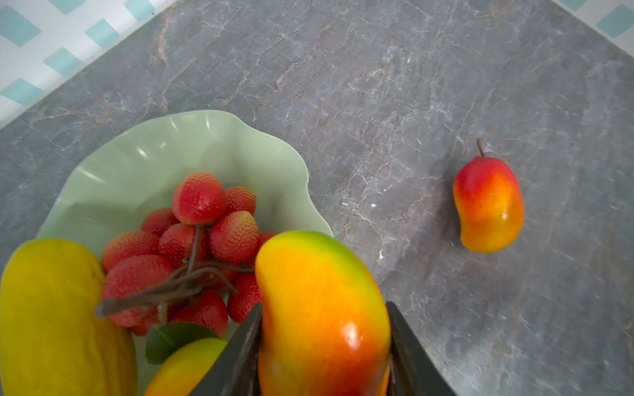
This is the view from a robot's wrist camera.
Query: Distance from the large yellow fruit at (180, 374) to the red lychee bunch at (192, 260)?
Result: 5.6cm
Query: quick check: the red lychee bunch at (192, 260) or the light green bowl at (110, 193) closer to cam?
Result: The red lychee bunch
